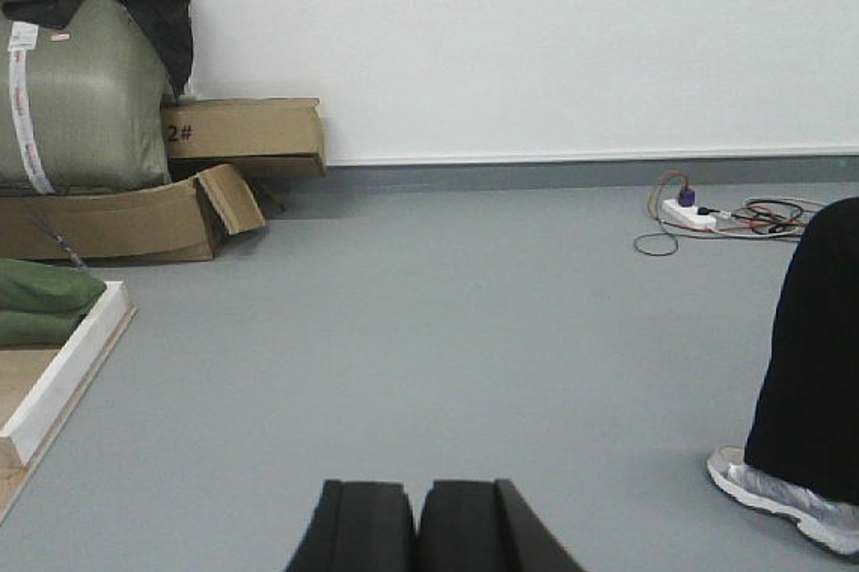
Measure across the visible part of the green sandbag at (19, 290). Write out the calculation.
True size ≈ 12.7 cm
Endpoints: (19, 310), (20, 260)
Size in the image = sqrt((20 - 19)^2 + (310 - 260)^2) = 50 px
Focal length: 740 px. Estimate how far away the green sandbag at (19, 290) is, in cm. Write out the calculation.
Distance from the camera = focal length * true size / size in the image = 740 * 12.7 / 50 = 188.0 cm
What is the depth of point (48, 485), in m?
1.47
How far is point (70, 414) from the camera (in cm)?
165.9
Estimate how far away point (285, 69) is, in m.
2.55
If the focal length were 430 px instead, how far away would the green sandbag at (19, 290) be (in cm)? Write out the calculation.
Distance from the camera = focal length * true size / size in the image = 430 * 12.7 / 50 = 109.2 cm
